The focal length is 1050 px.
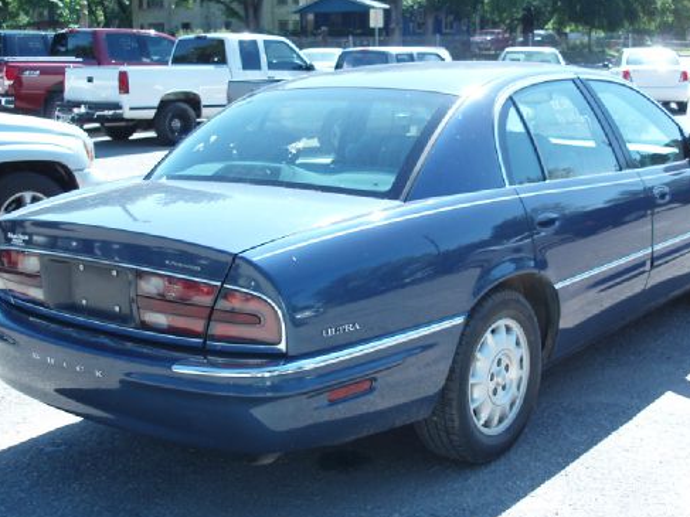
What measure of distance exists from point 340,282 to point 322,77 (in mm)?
1889

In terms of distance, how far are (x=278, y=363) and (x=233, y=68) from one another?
1502 centimetres

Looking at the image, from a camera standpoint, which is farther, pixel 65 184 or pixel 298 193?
pixel 65 184

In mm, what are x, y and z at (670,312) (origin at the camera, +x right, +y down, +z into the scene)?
(2070, 342, 6581)

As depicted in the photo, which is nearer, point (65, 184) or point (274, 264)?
point (274, 264)

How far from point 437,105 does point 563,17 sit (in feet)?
169

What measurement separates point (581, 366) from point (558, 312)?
1140 mm

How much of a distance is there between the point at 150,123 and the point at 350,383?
49.2 feet

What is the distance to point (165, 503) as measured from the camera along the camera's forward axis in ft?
13.0

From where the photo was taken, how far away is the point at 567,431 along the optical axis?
15.2 ft

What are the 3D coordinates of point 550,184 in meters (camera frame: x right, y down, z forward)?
(0.90, -0.32, 4.56)

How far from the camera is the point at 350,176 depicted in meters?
4.19

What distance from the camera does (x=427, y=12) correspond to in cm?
4805

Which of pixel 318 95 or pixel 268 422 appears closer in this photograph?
pixel 268 422

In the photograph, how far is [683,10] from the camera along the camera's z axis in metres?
74.6

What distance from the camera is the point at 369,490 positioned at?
4.05m

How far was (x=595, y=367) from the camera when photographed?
18.2 ft

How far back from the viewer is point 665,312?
6.58m

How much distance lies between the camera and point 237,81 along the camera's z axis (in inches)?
657

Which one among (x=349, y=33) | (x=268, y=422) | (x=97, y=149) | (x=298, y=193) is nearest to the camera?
(x=268, y=422)

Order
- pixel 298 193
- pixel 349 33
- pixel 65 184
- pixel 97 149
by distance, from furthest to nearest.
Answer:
pixel 349 33
pixel 97 149
pixel 65 184
pixel 298 193

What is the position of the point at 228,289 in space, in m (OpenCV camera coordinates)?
(-0.38, 0.10, 3.41)

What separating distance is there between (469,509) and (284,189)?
56.4 inches
